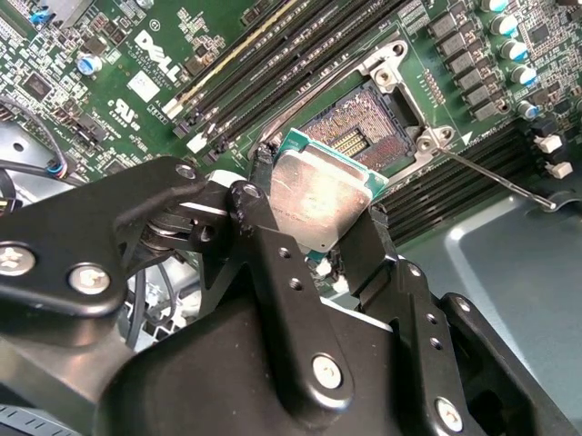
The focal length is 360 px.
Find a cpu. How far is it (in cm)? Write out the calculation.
Location: (319, 192)
Edges: (272, 171), (356, 218)
Apparent span = sqrt((356 - 272)^2 + (218 - 171)^2) = 96 px
Physical span: about 4.0 cm
Distance from the camera = focal length * physical span / apparent span = 360 * 4.0 / 96 = 15.0 cm
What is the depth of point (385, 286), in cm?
11.9
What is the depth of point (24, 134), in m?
0.218
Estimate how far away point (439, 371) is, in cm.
7.8
